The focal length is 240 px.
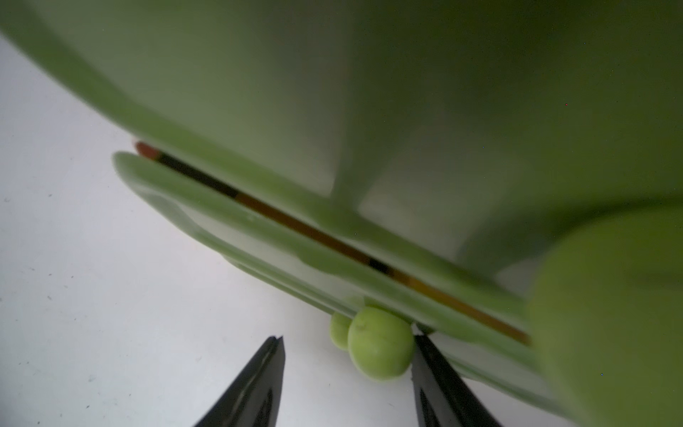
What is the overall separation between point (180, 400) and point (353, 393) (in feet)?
0.374

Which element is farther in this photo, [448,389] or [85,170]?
[85,170]

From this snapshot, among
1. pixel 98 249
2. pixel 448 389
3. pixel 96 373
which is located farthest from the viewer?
pixel 98 249

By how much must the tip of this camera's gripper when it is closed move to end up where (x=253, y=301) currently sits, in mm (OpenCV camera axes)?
(-68, 13, 88)

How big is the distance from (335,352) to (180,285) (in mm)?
125

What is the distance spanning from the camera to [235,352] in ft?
0.553

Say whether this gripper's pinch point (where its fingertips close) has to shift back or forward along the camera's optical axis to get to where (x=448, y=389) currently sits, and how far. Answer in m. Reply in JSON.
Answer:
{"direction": "back", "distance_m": 0.026}

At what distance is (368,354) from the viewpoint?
8.8 centimetres

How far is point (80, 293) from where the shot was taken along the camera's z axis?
16.2 cm

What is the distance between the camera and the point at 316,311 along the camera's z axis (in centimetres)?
18.9

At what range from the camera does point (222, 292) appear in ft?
0.591

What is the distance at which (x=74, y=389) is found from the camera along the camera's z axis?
0.474 feet

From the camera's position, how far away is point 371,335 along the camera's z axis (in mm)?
89

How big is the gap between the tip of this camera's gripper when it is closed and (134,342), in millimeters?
155

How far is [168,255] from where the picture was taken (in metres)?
0.182

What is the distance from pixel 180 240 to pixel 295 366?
12.6 centimetres

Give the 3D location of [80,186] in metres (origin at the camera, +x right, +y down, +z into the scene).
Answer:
(-0.204, -0.019, 0.186)

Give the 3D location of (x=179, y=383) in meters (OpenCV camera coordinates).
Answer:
(-0.107, 0.104, 0.156)

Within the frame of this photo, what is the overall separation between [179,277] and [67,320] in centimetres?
6.5

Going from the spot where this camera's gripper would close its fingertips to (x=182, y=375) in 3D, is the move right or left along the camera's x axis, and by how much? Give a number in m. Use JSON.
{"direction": "left", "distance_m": 0.106}

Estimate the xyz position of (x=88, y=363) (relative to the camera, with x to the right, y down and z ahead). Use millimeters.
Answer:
(-160, 89, 150)

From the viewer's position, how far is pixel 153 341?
0.161m

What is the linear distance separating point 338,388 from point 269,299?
7.9 cm

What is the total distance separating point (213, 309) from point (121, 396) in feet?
0.211

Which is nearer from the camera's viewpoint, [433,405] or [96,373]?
[433,405]

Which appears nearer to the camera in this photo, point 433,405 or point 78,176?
point 433,405

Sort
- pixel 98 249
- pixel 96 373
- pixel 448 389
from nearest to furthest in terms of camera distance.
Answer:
pixel 448 389, pixel 96 373, pixel 98 249
